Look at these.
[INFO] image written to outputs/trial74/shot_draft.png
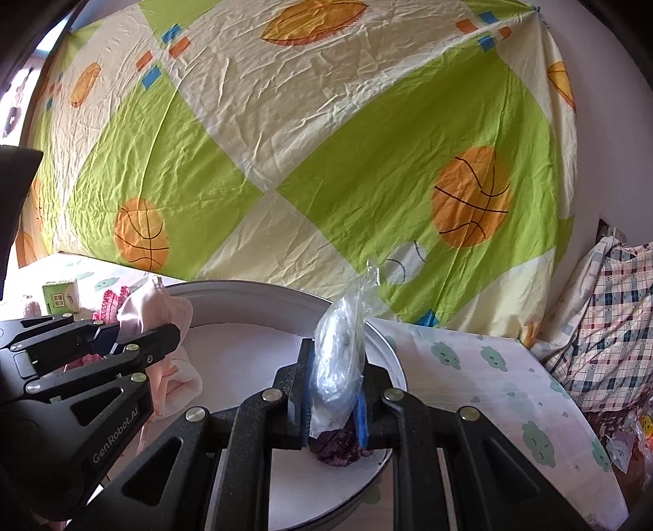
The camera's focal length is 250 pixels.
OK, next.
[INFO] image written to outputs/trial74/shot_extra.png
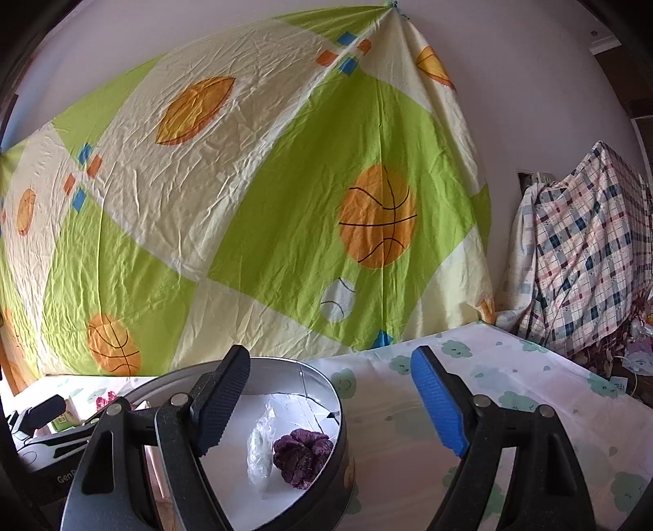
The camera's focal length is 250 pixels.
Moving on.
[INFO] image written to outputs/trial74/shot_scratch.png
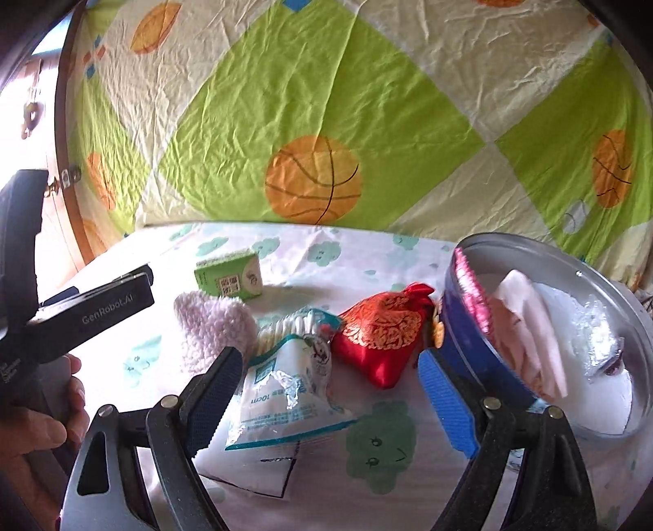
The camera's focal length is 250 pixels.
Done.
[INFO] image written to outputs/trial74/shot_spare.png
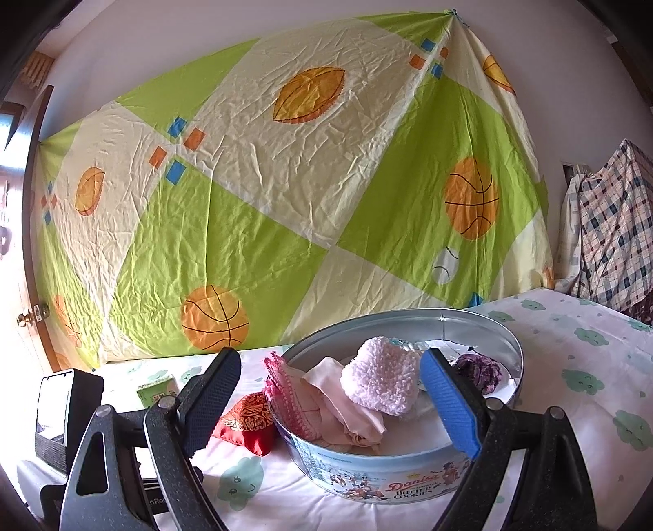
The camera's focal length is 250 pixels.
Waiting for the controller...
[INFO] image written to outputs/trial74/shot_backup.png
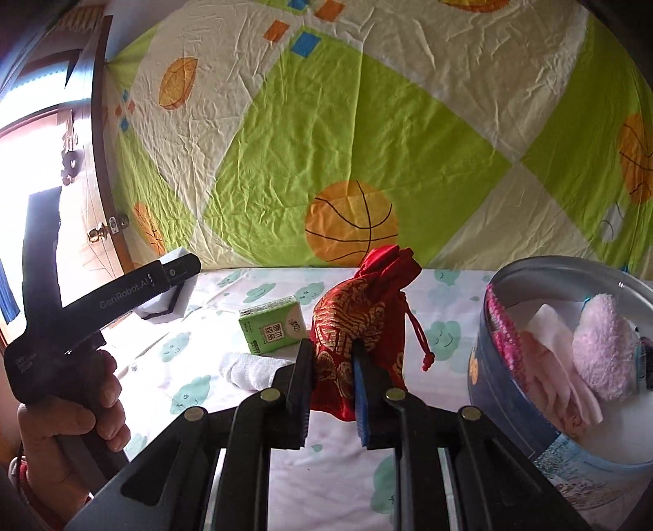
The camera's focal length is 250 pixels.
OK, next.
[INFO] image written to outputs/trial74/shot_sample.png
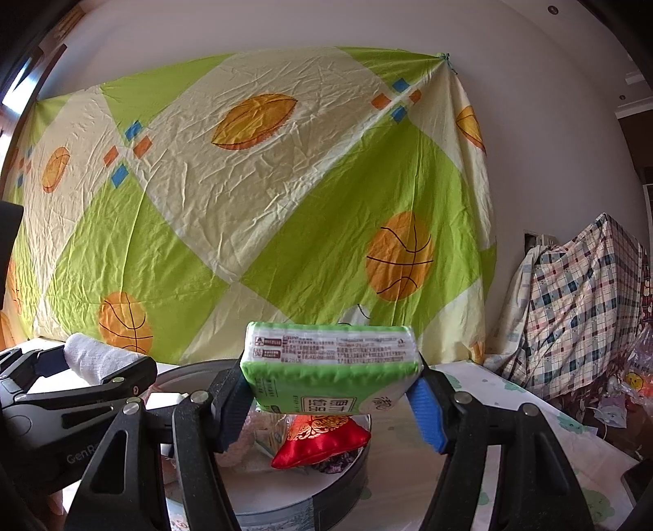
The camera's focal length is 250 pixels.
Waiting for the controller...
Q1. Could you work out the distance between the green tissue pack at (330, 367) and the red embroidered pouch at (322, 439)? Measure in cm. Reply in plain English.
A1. About 12.7 cm.

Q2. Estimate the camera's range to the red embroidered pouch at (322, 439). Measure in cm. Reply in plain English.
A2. About 17.0 cm.

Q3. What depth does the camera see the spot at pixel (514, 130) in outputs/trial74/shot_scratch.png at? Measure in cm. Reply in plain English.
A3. Roughly 23.0 cm.

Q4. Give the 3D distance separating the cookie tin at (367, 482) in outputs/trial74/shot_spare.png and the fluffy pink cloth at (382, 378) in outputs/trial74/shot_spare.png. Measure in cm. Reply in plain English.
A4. Close to 9.5 cm.

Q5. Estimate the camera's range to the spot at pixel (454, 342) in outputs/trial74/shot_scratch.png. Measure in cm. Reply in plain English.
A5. The spot at pixel (454, 342) in outputs/trial74/shot_scratch.png sits about 14.9 cm away.

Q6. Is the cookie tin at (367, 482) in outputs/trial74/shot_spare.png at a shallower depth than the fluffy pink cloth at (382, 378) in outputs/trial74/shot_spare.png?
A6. yes

